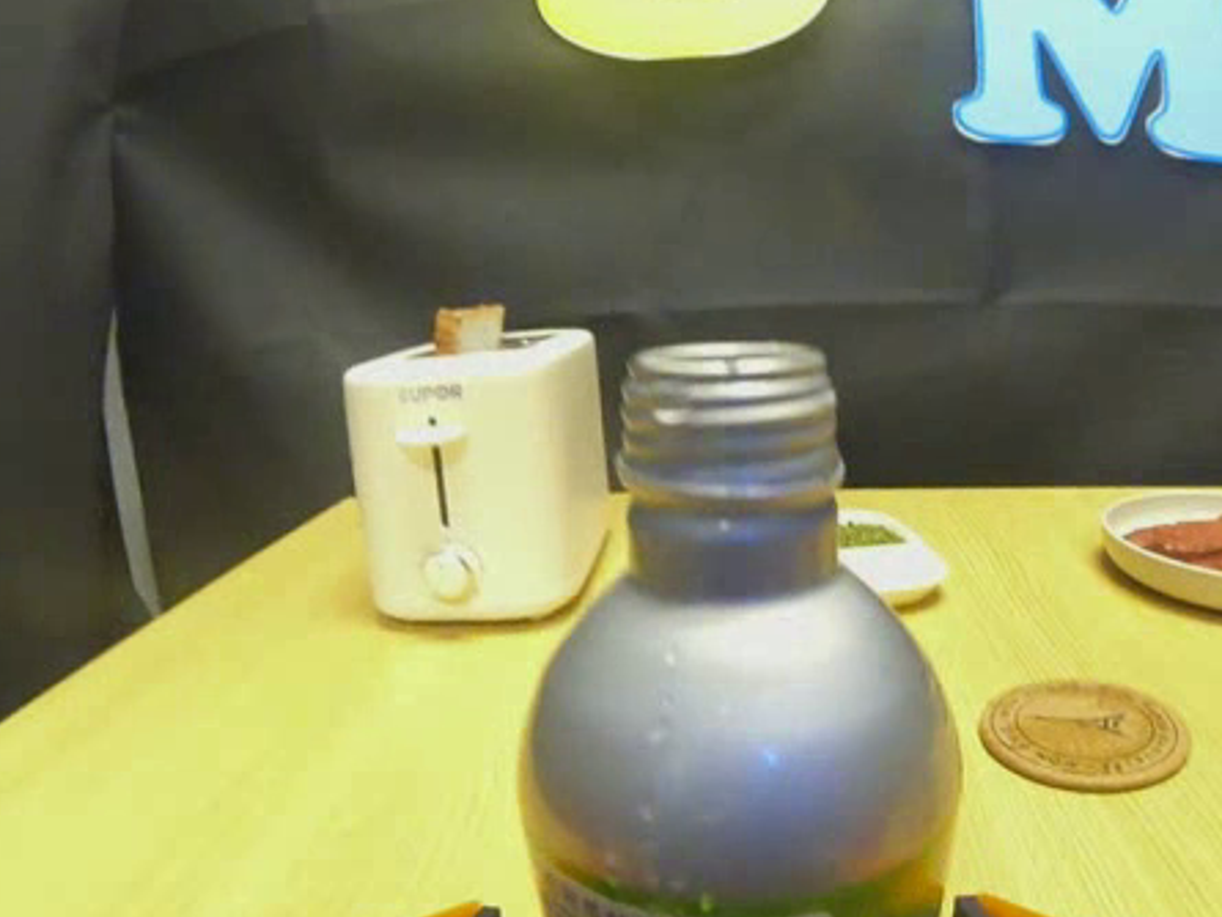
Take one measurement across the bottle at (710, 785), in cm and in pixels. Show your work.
Physical size ≈ 5.6 cm
Edges: (523, 785), (959, 785)
Size in the image = 959 − 523 = 436 px
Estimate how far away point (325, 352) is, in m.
0.742
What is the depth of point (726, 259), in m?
0.721
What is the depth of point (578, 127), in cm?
67.6
